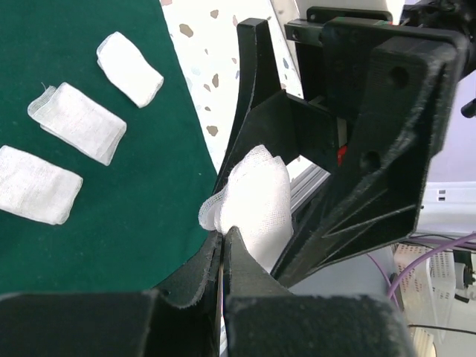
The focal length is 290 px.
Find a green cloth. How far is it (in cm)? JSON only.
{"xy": [131, 230], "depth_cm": 30.0}
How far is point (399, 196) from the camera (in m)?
0.143
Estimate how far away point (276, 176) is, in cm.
14.2
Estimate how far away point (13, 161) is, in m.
0.227
